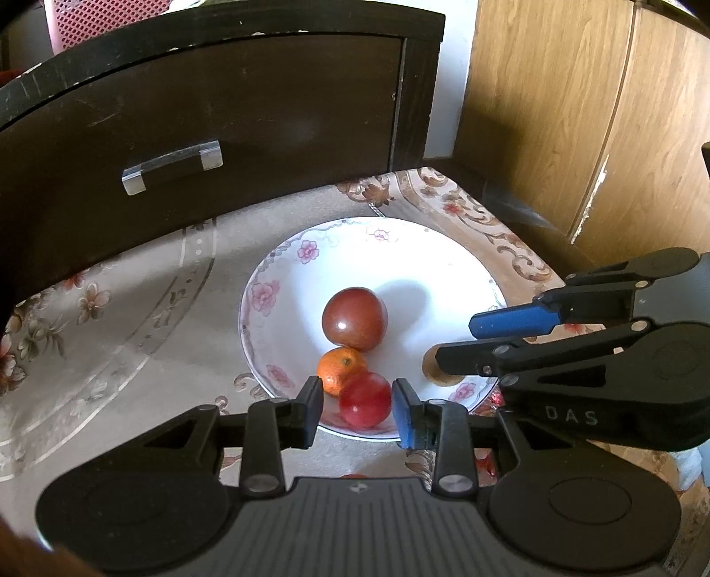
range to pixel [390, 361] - 0.223 m.
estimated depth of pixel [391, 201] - 0.350 m.
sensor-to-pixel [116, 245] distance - 0.256 m.
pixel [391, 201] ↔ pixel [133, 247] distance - 0.277 m.
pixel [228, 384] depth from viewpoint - 0.212 m.
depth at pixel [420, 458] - 0.187 m.
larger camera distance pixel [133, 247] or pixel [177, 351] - Pixel [133, 247].
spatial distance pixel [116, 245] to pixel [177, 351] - 0.140 m.
